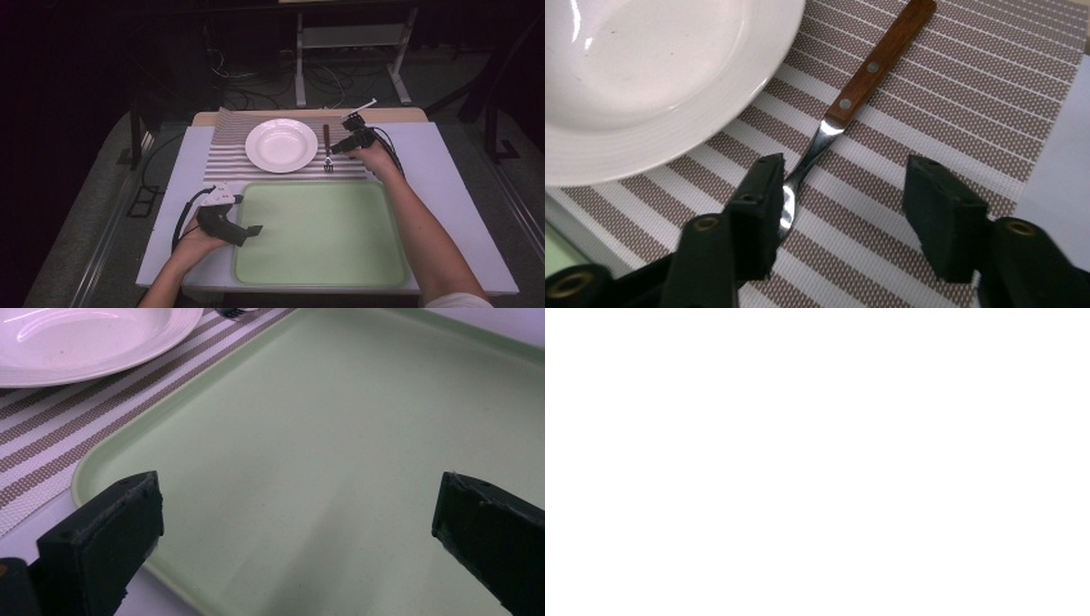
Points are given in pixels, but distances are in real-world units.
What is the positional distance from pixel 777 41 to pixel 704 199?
0.09m

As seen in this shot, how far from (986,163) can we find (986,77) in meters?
0.05

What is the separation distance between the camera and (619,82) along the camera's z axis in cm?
17.6

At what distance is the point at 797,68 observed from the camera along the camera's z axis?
0.17 m

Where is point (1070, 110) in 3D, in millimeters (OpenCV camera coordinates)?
(136, -24, 148)

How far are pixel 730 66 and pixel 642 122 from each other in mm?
59

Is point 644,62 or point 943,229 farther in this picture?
point 644,62

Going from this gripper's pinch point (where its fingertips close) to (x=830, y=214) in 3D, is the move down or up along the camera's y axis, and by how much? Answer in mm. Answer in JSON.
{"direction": "down", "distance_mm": 23}

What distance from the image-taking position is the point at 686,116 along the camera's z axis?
0.14 metres

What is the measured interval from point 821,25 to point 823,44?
0.02m

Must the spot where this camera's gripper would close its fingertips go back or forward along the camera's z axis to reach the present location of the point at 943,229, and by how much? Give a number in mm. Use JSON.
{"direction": "back", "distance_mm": 36}

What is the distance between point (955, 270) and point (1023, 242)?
2.0cm

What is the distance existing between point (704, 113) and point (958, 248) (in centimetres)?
11.9

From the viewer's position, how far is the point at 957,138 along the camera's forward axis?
150 millimetres

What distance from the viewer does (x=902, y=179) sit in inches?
5.78

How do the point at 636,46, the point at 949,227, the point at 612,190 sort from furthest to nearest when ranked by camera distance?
the point at 636,46, the point at 612,190, the point at 949,227

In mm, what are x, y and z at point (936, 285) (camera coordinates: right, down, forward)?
(56, 61, 130)

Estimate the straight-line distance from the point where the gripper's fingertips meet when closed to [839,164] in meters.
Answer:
0.04

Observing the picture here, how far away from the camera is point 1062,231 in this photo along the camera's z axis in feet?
0.43

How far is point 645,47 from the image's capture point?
182 mm

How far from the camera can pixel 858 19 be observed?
18.2 cm

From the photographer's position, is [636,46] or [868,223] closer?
[868,223]

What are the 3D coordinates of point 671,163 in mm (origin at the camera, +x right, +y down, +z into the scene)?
(-85, 5, 163)

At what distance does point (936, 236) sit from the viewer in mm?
81

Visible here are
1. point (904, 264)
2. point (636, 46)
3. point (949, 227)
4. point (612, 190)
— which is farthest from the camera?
point (636, 46)

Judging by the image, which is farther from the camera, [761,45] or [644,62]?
[644,62]

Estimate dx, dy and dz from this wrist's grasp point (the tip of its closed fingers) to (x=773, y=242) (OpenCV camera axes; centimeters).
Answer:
(-2.2, 1.7, -3.1)
